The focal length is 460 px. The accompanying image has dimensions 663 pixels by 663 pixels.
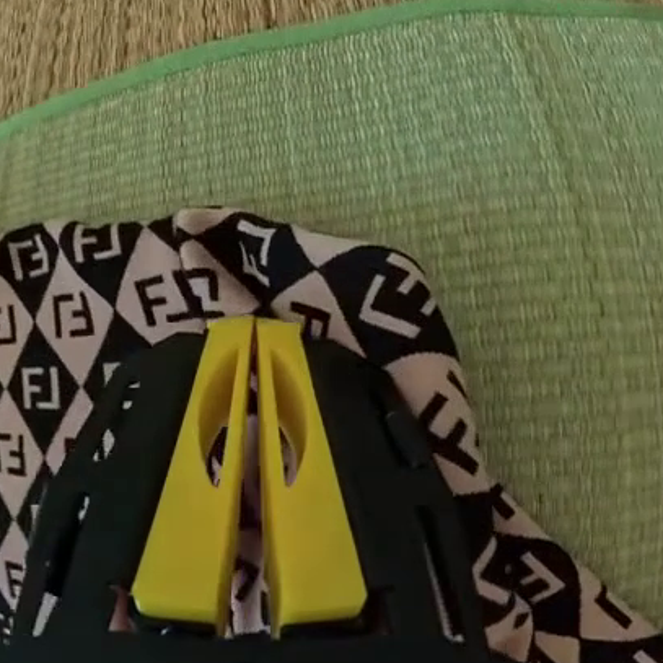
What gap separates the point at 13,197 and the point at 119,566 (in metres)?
0.221

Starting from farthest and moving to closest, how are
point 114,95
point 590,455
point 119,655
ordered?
point 114,95 → point 590,455 → point 119,655

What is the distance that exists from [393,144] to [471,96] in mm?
38

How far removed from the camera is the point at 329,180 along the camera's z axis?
171mm

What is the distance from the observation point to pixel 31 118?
0.202 metres

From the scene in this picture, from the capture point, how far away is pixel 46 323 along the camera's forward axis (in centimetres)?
17.6

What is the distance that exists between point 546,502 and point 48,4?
37.9 cm

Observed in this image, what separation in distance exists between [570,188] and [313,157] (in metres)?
0.098

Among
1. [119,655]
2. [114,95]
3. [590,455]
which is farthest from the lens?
[114,95]

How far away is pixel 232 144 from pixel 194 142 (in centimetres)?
1.8

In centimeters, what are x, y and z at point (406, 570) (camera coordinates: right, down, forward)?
(1.3, 3.7, 6.6)

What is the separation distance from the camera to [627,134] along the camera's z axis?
0.502 ft

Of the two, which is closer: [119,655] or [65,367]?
[119,655]

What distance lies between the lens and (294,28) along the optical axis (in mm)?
183

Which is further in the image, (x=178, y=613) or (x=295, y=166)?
(x=295, y=166)

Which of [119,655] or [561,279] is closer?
[119,655]

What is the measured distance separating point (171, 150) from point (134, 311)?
0.249ft

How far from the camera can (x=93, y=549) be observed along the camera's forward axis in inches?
2.32

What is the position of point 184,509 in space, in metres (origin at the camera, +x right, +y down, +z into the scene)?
(-0.023, 0.029, 0.069)

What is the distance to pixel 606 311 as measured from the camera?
146 mm

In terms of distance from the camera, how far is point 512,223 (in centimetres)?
15.5

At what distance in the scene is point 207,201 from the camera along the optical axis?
0.583ft

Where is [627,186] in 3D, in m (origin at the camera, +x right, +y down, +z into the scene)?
(0.113, -0.053, 0.151)
